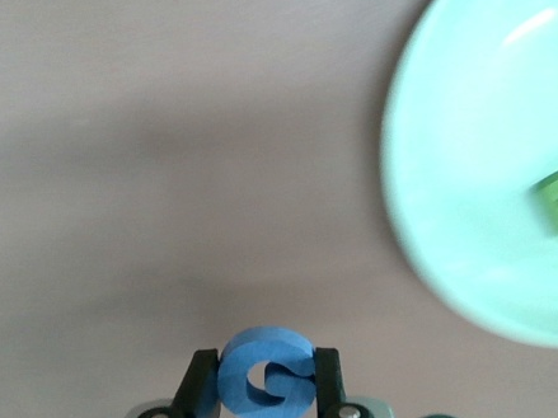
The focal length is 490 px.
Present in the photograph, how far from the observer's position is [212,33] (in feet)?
0.703

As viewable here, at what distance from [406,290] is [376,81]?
4.15 inches

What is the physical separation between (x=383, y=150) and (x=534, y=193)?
0.250 ft

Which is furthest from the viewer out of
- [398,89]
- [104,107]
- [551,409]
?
[551,409]

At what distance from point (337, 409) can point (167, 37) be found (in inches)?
6.65

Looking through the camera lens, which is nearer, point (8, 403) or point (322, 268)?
point (322, 268)

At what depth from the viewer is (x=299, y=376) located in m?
0.152

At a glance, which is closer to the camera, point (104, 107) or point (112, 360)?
point (104, 107)

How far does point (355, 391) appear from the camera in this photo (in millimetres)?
269

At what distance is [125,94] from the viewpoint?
0.223 metres

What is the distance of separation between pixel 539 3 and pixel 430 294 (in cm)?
14.4

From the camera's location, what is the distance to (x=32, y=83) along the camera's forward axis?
22.2cm

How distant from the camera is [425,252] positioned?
8.81 inches

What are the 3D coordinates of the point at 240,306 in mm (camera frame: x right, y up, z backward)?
(-19, -50, -254)

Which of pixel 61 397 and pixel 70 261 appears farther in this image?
pixel 61 397

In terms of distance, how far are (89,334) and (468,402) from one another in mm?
208

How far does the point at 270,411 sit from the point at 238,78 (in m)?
0.139

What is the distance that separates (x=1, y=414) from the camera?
10.85 inches

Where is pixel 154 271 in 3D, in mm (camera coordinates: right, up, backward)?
(-62, -31, -248)

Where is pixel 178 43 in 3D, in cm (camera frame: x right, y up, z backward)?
(-4.4, 7.3, -21.6)

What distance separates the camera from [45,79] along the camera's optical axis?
0.221 m

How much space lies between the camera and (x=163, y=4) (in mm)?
211

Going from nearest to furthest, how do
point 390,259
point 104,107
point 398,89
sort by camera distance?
point 398,89 < point 104,107 < point 390,259
